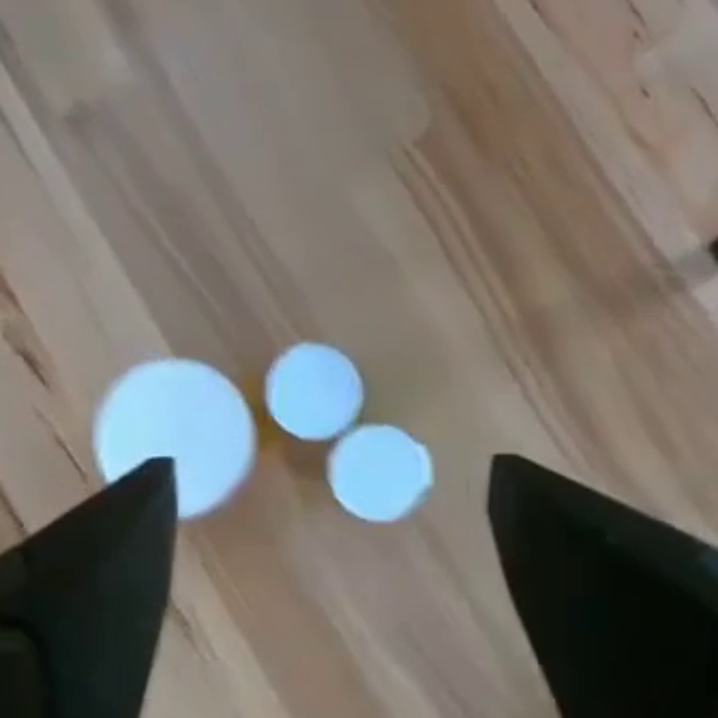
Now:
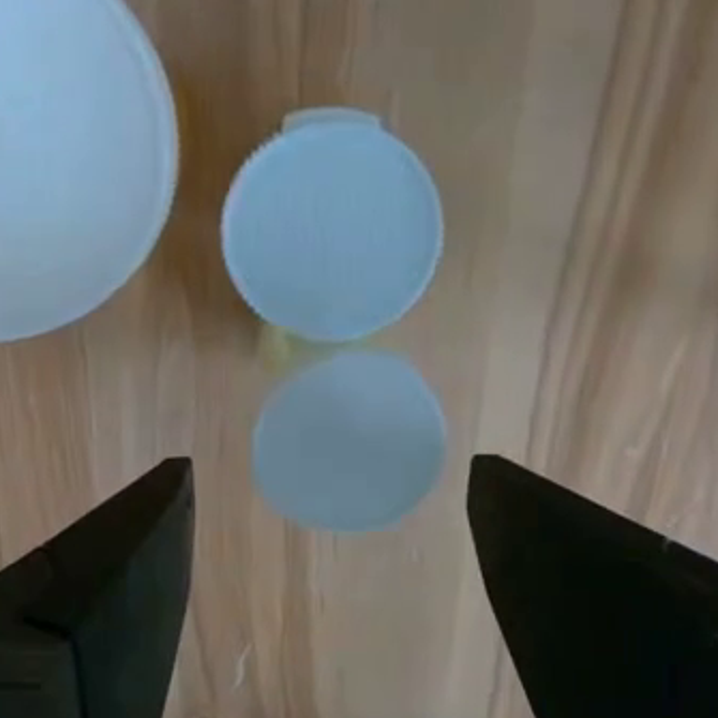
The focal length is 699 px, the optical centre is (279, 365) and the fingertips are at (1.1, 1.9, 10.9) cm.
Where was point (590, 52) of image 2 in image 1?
[429, 250]
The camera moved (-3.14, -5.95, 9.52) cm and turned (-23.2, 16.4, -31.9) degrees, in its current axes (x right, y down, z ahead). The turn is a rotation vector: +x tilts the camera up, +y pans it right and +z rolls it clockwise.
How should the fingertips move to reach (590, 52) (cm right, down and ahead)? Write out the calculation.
Match in image 1: (429, 250)
Lens distortion: small
Corrected for the turn = (429, 250) rotated by (23.2, -16.4, 31.9) degrees = (366, 2)
Disparity in x = 366 − 590 = -224 px
Pixels from centre = 366 − 279 = 87 px
Depth = (focal length × move right − pixels from centre × move ahead) ÷ disparity = (699 × (-3.14) − 87 × 9.52) ÷ (-224) = (-2194.86 − 828.24) ÷ (-224) = -3023.1 ÷ (-224) = 13.5 cm
Right of the camera = (x − centre x) × depth ÷ focal length = (590 − 279) × 13.5 ÷ 699 = 6.0 cm
Down from the camera = (y − centre y) × depth ÷ focal length = (52 − 365) × 13.5 ÷ 699 = -6.0 cm
From the fingertips = (right, down, depth) − fingertips = (6.0, -6.0, 13.5) − (1.1, 1.9, 10.9) = (4.9, -7.9, 2.6) cm
Would closing now pinch that exact spot? no
